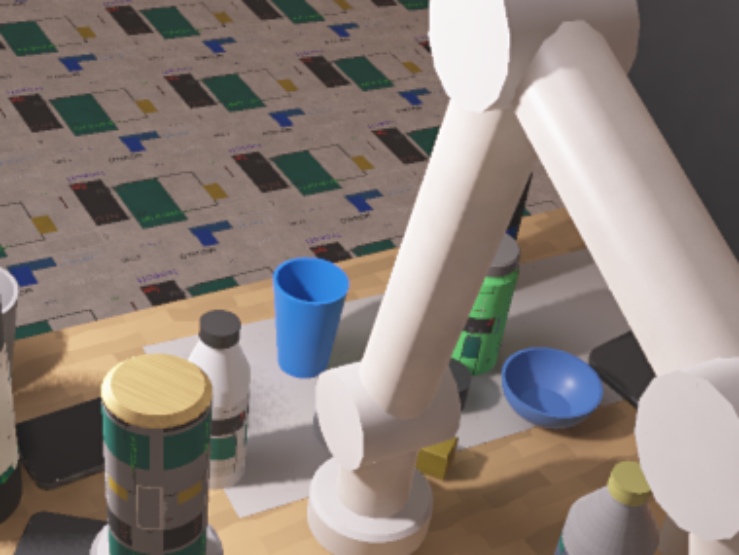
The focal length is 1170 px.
The camera sees the block seen at (436,458) at a depth of 38 inches.
The direct distance between the spot at pixel (333,421) and the block seen at (436,458) works out to 6 inches.
Of the spot at pixel (244,481) and the spot at pixel (409,308), the shallower in depth is the spot at pixel (409,308).
The z-distance from the camera to the spot at pixel (477,363) is 43 inches.
